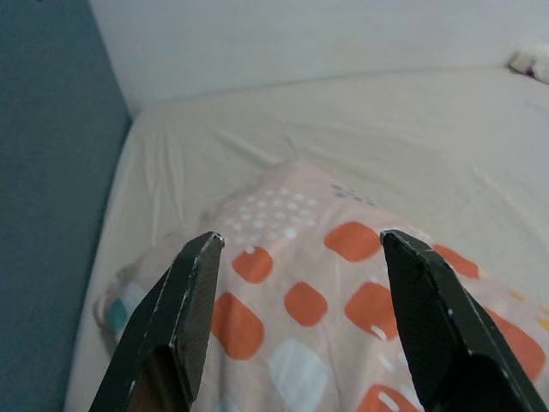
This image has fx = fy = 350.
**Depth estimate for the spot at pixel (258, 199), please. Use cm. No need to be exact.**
Roughly 51 centimetres from the viewpoint.

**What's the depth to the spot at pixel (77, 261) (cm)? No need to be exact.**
Roughly 55 centimetres.

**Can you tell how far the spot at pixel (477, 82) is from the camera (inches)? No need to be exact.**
The camera is 37 inches from the spot at pixel (477, 82).

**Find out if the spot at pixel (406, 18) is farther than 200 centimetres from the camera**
no

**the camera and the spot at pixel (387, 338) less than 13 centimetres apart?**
no

